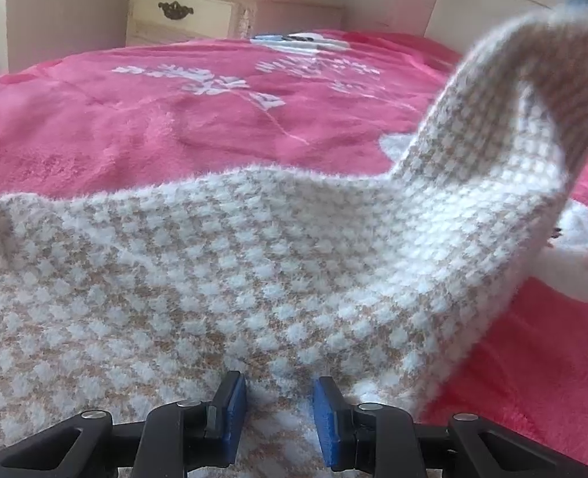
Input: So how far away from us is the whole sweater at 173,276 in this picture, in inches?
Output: 7.0 inches
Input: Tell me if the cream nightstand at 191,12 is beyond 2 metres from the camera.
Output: no
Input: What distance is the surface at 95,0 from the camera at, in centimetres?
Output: 114.8 centimetres
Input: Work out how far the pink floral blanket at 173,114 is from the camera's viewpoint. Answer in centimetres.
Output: 34.7 centimetres
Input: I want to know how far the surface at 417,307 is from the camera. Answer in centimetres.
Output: 17.6 centimetres
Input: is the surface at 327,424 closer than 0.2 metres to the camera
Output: yes
